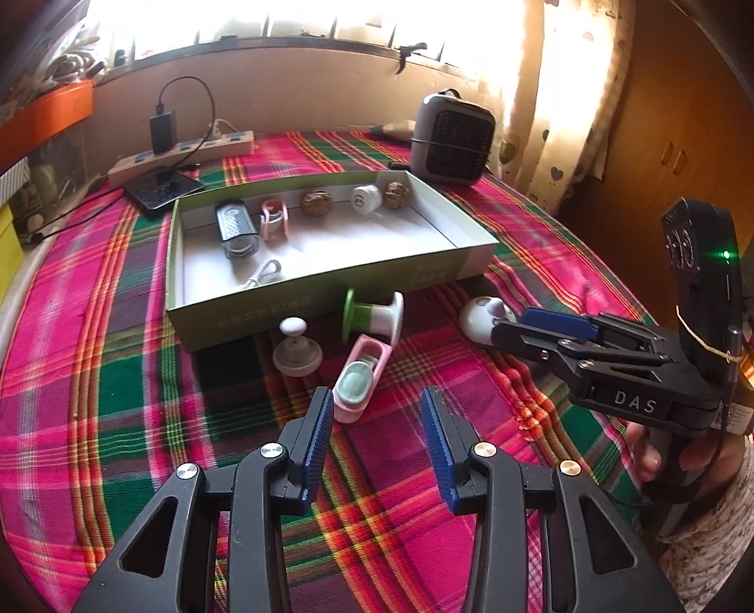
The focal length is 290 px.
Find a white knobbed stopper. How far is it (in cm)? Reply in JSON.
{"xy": [296, 352], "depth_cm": 14.3}
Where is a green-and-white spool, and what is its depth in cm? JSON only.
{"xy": [373, 318], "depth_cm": 15.8}
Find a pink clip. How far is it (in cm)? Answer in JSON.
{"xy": [274, 219], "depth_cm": 22.1}
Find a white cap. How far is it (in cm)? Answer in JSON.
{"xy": [366, 198], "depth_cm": 25.8}
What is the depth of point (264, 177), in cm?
30.7
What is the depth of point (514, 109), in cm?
41.2
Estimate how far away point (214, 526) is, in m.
0.06
